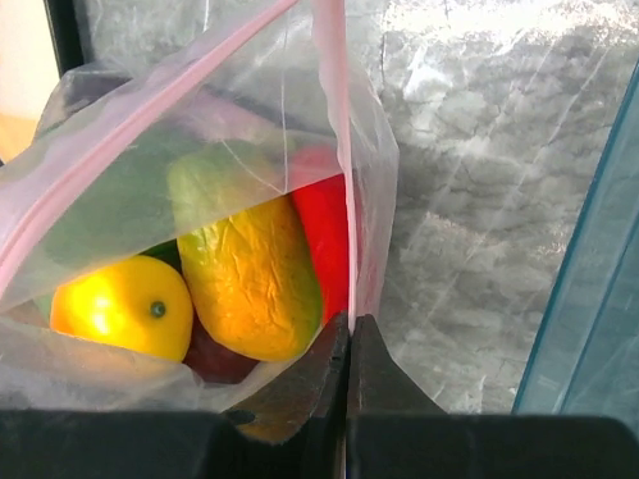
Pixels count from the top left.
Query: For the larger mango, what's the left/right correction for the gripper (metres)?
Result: left 0.045
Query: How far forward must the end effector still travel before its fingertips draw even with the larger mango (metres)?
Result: 0.049
